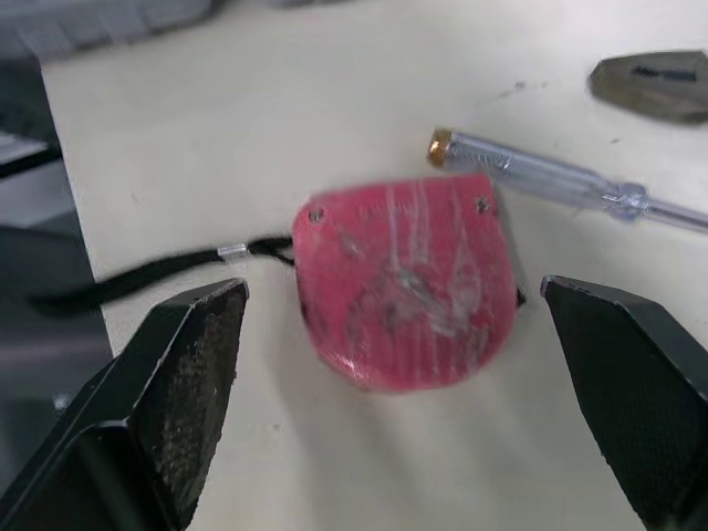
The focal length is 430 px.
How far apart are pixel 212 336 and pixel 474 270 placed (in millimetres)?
64

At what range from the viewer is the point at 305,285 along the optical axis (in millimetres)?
109

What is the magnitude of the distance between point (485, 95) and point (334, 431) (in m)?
0.13

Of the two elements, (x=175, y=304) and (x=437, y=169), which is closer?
(x=175, y=304)

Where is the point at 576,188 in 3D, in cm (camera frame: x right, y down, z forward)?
(7.5, -2.7, 14.5)

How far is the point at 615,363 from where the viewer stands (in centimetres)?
7.3

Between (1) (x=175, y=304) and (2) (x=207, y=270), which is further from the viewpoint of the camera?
(2) (x=207, y=270)

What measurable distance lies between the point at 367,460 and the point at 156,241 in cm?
9.1

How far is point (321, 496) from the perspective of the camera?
10.8cm

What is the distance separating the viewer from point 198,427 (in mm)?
71

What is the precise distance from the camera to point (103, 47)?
6.49 inches

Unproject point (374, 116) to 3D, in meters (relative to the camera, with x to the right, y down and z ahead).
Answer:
(0.008, -0.055, 0.158)

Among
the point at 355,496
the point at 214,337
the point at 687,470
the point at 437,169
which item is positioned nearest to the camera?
the point at 687,470

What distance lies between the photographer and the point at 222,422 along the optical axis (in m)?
0.08

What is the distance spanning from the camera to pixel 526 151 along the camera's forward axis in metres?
0.15

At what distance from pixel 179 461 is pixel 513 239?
4.51 inches

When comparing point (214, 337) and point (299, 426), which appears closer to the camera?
point (214, 337)

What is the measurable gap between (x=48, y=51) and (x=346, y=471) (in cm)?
17.1

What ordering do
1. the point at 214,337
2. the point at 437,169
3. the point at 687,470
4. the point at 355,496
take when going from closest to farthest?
the point at 687,470
the point at 214,337
the point at 355,496
the point at 437,169

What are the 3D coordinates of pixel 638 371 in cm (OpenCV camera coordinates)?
(4.5, 1.6, 6.7)

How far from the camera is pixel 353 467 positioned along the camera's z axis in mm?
111

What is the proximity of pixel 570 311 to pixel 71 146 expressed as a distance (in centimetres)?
16.3

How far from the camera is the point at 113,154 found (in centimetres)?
14.8
